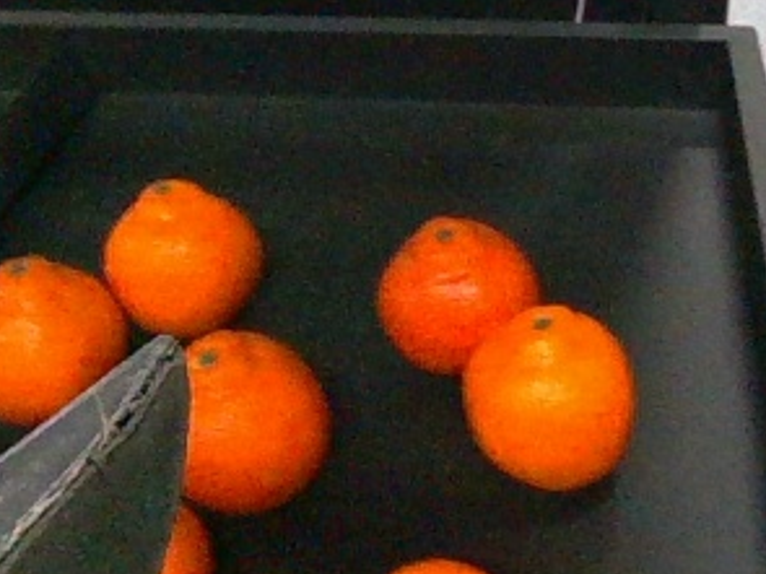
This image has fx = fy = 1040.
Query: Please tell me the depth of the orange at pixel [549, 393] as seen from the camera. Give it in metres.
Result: 0.531
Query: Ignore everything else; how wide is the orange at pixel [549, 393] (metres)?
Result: 0.093
